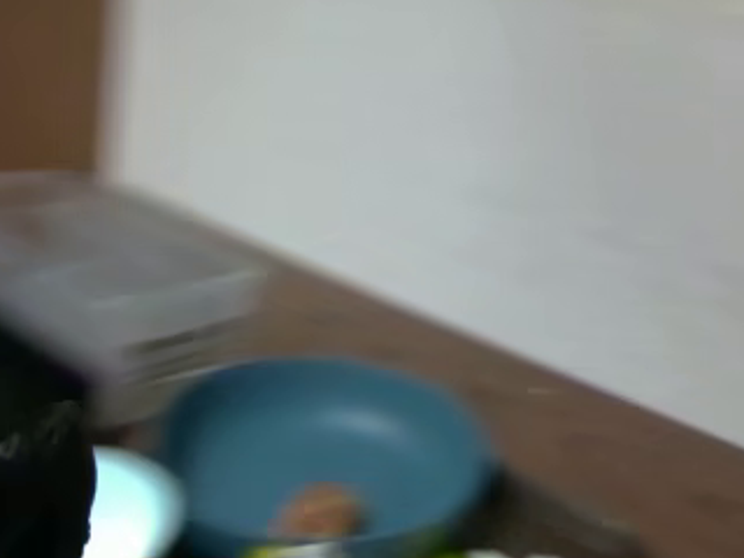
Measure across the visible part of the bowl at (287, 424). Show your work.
Real size ≈ 19.6 cm
Opposite edges: (162, 459), (490, 475)
Size in pixels = sqrt((490 - 162)^2 + (475 - 459)^2) = 328 px
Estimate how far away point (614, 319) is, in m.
0.678
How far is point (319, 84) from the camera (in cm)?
84.4
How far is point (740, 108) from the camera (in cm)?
60.7
